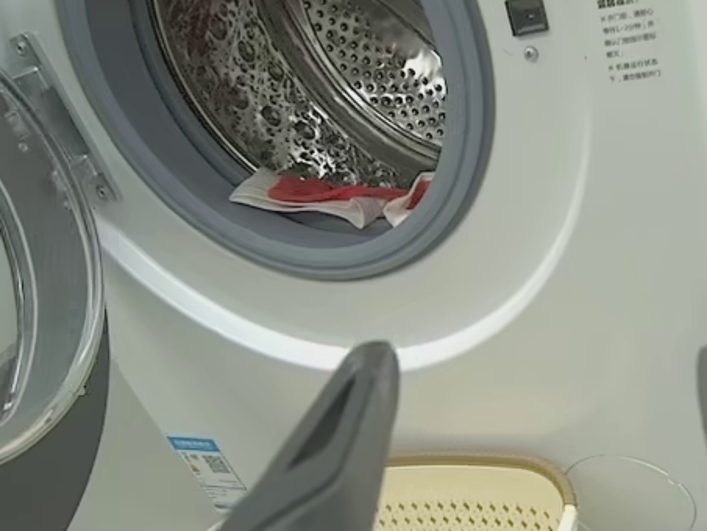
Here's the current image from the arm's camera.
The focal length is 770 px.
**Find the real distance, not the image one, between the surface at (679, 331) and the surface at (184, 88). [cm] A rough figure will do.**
About 44 cm

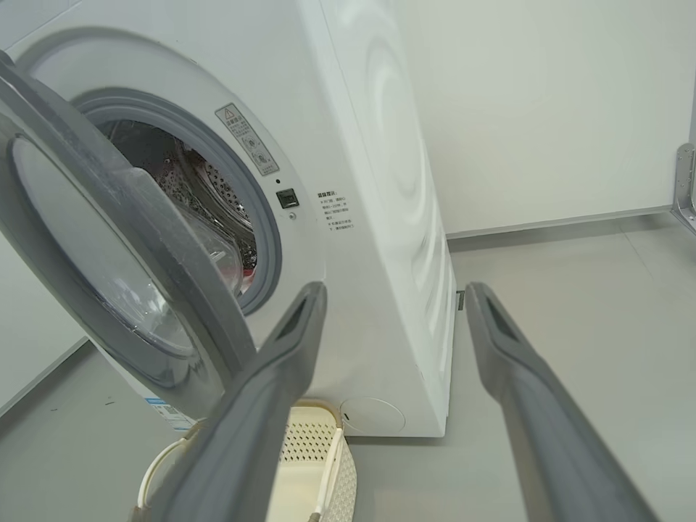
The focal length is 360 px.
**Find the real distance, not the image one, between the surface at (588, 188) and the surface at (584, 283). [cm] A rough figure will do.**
About 27 cm

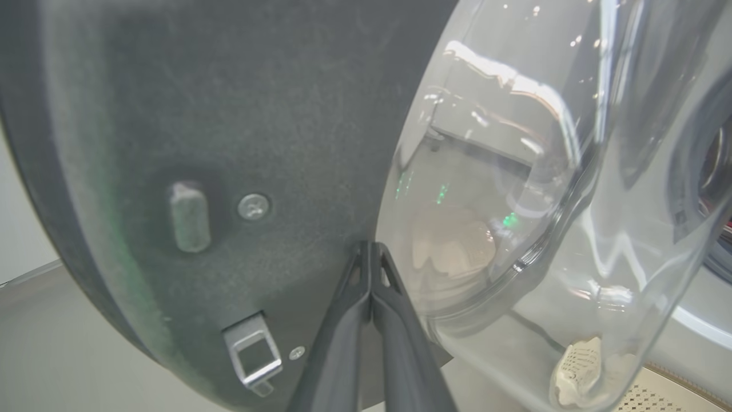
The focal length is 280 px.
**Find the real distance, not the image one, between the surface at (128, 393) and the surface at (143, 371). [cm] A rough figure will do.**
About 3 cm

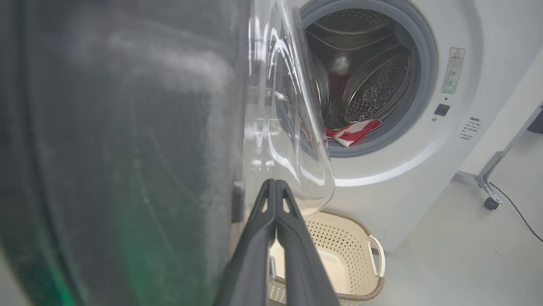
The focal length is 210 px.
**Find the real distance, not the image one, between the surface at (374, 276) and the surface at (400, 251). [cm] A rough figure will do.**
About 29 cm

